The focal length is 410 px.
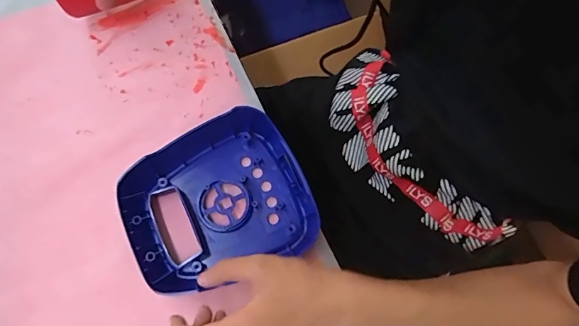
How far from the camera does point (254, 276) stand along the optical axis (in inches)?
12.40

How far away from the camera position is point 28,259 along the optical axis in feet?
1.359

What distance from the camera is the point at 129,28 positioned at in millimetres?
506

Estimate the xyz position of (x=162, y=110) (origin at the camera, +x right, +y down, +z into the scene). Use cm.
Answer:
(-14.7, -6.1, 46.9)

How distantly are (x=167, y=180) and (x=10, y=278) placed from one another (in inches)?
7.19

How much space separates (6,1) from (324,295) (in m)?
0.532

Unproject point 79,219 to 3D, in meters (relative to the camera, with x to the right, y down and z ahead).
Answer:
(-0.222, 0.060, 0.427)

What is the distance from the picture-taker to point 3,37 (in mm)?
494

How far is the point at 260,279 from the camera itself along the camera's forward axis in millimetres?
313

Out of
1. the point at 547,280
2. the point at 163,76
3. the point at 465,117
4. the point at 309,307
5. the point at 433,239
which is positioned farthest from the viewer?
the point at 433,239

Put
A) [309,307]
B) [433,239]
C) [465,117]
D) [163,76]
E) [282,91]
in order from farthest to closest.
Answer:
[282,91] → [433,239] → [163,76] → [465,117] → [309,307]

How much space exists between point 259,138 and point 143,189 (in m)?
0.134

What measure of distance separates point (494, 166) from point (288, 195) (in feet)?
0.717

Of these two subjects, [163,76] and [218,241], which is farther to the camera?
[163,76]

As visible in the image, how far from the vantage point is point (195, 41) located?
1.643 ft

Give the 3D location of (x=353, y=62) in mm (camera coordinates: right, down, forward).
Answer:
(95, -149, 599)

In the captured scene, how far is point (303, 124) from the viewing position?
0.577 metres

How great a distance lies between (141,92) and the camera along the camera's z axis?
1.558 feet

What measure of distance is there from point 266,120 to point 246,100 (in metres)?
0.055

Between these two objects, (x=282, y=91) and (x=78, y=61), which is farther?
(x=282, y=91)

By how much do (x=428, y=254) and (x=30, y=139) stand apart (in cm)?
51.6

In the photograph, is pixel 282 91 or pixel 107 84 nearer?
pixel 107 84

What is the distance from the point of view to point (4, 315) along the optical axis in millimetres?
399
